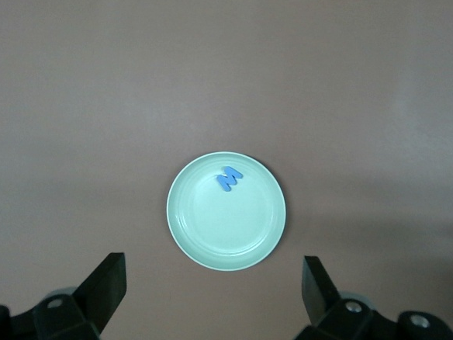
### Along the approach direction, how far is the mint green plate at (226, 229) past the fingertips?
About 34.6 centimetres along the axis.

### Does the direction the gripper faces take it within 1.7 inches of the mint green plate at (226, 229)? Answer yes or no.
No

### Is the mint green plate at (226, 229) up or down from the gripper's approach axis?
It's down in the gripper's frame.

